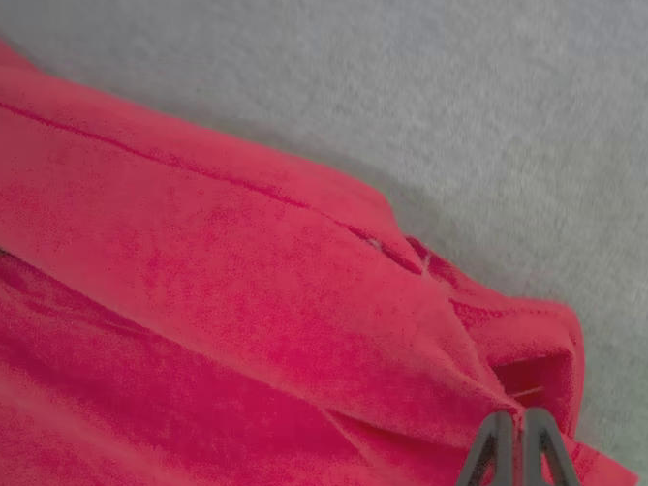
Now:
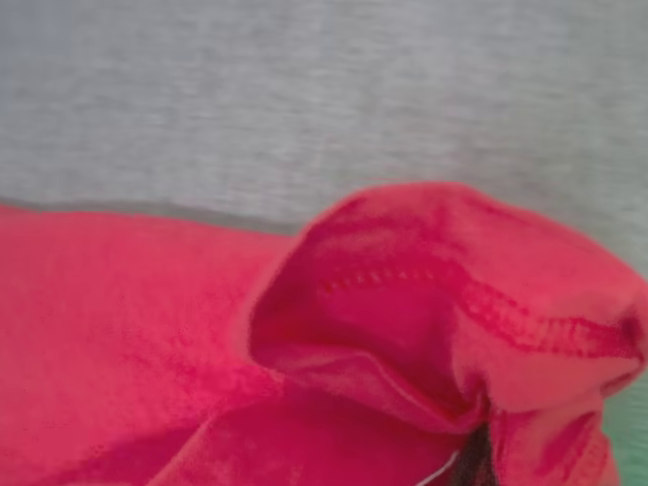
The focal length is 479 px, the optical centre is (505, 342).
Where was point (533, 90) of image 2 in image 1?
out of view
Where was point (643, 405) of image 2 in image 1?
out of view
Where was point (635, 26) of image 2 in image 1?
out of view
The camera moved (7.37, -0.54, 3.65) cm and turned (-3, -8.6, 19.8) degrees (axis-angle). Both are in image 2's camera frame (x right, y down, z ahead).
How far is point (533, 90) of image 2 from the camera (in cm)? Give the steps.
Same point in image 1: out of view, so can't triangulate
Depth: about 11.9 cm
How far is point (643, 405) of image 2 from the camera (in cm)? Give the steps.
Same point in image 1: out of view, so can't triangulate
Depth: about 11.5 cm
